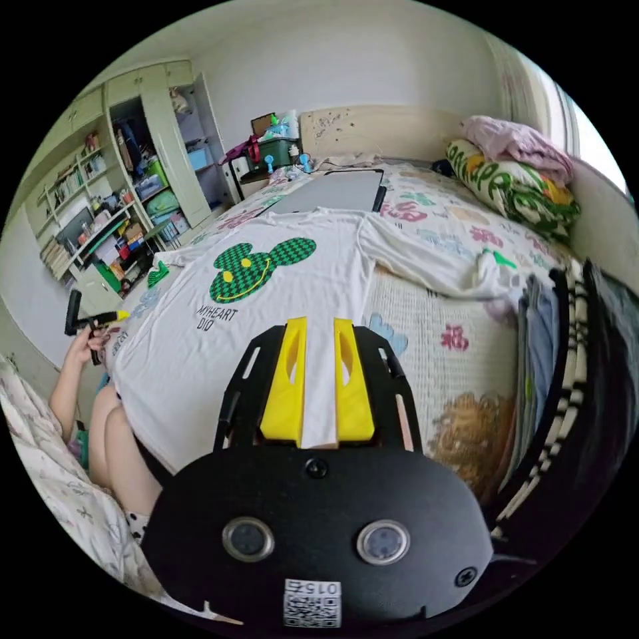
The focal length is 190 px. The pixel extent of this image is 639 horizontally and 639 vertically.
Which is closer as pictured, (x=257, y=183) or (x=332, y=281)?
(x=332, y=281)

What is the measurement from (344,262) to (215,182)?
3084 millimetres

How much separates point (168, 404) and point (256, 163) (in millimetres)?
2343

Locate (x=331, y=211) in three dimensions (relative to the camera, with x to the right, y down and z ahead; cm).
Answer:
(3.8, -37.5, 55.6)

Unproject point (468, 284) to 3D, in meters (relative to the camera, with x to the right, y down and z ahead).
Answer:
(0.293, -0.078, 0.294)

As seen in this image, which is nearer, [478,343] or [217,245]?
[478,343]

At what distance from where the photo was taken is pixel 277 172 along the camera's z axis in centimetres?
139.0

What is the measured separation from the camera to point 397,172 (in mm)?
1008

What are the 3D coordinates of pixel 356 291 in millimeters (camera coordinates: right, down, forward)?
(68, -60, 337)

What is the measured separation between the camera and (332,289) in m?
0.345

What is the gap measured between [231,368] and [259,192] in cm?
136.2

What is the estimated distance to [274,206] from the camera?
758 millimetres

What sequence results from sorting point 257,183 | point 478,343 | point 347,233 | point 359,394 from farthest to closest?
point 257,183 → point 347,233 → point 478,343 → point 359,394

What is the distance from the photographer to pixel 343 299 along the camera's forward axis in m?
0.327

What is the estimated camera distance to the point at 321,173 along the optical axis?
1216mm

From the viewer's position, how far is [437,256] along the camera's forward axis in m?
0.354

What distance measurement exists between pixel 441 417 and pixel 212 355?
378 mm

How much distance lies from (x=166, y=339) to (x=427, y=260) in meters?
0.621

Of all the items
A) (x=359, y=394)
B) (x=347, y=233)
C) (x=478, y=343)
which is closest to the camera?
(x=359, y=394)

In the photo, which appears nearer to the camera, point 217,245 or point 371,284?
point 371,284

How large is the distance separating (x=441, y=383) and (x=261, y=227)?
674mm

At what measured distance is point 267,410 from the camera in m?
0.066

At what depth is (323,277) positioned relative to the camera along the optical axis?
1.219 ft
